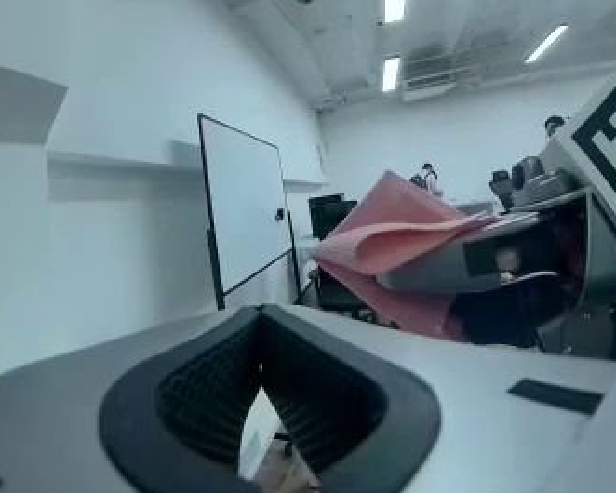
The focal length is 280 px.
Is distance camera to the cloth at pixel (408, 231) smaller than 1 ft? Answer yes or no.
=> yes
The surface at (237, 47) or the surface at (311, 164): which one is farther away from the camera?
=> the surface at (311, 164)
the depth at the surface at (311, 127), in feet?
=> about 14.9 ft
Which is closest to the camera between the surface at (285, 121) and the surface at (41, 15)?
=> the surface at (41, 15)
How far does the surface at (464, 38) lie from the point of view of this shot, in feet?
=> about 11.9 ft
